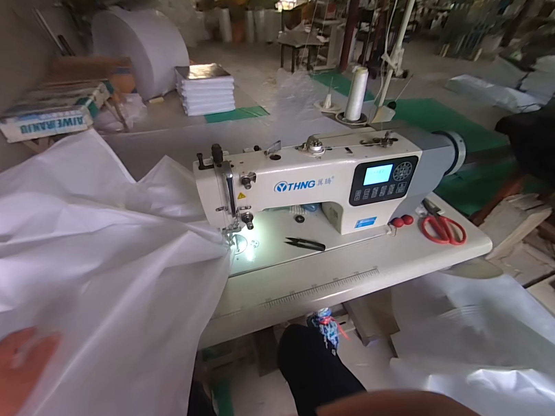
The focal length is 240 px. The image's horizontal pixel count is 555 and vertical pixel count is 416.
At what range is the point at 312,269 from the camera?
0.529 meters

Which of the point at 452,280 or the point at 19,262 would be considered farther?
the point at 452,280

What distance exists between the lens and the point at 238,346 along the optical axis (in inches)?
40.95

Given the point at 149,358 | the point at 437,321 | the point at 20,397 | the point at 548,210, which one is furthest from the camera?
the point at 548,210

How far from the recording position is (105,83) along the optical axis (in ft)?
7.248

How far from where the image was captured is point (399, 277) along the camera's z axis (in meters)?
0.545

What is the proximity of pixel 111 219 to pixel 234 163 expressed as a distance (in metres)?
0.308

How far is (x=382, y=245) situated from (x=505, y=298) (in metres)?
0.498

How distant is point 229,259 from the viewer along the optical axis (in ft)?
1.720

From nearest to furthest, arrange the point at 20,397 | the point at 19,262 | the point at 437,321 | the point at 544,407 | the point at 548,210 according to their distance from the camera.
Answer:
the point at 20,397 → the point at 19,262 → the point at 544,407 → the point at 437,321 → the point at 548,210

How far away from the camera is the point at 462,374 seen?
1.823ft

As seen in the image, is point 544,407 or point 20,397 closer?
point 20,397

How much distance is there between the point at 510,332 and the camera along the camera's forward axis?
0.665 meters

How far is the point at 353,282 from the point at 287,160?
30.5 cm

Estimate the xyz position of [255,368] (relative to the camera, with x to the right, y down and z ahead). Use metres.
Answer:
(-0.092, 0.677, 0.998)

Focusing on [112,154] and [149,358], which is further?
[112,154]

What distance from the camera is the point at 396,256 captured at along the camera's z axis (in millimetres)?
586

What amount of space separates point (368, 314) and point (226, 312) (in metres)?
0.943

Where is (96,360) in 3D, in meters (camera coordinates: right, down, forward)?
(-0.251, 0.211, 0.329)

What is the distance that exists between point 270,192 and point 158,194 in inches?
12.49

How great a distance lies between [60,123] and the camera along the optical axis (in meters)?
1.614

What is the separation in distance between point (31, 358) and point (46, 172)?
40.7cm

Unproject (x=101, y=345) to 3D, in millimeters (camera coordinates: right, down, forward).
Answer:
(-248, 194, 334)
